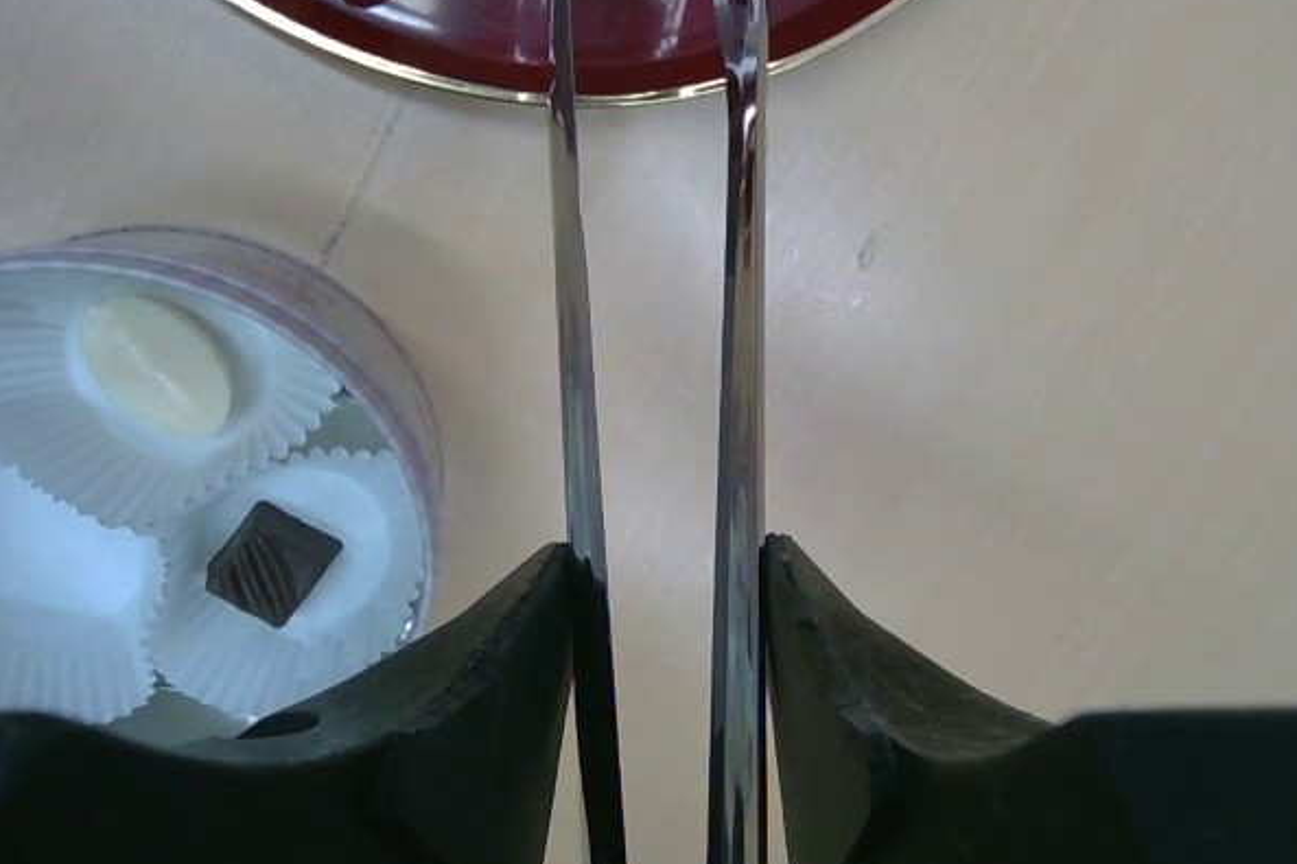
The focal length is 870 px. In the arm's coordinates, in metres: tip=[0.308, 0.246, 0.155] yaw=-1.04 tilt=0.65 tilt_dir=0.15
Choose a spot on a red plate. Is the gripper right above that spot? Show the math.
Red plate: at (464, 25)
Where the gripper would land: (574, 408)
Gap right in the image ≈ -0.024 m
Gap up in the image ≈ 0.105 m
Image right, in the arm's axes = (cos(yaw), sin(yaw)) = (cos(-1.04), sin(-1.04)) = (0.506, -0.862)
Image up, in the arm's axes = (-sin(yaw), cos(yaw)) = (0.862, 0.506)
Move = gap right · image right + gap up · image up = -0.024 · (0.506, -0.862) + 0.105 · (0.862, 0.506) = (0.078, 0.074) m
Goal = tip + move = (0.308, 0.246) + (0.078, 0.074) = (0.386, 0.320) m
Distance to move = √(0.078² + 0.074²) = 0.108 m
Lined up (within 0.02 m)? 0.108 ≥ 0.02, so no
